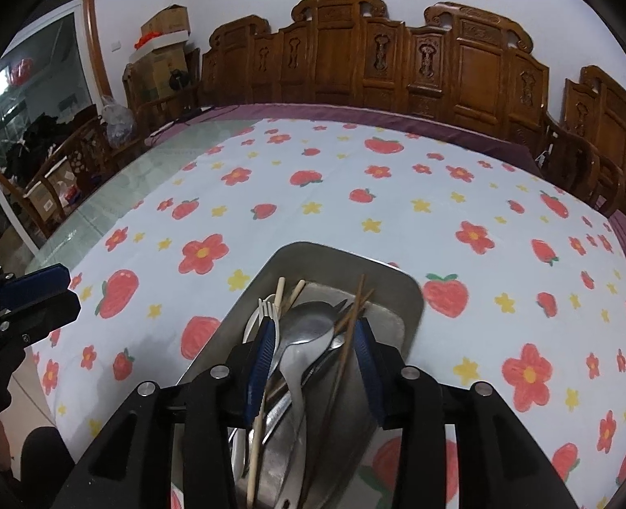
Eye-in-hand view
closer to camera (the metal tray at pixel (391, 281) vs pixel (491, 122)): metal tray at pixel (391, 281)
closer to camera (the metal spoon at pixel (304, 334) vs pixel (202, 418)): pixel (202, 418)
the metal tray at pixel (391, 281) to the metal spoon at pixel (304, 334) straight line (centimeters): 8
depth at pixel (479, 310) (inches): 8
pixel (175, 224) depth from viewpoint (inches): 13
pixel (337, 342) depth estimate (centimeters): 18
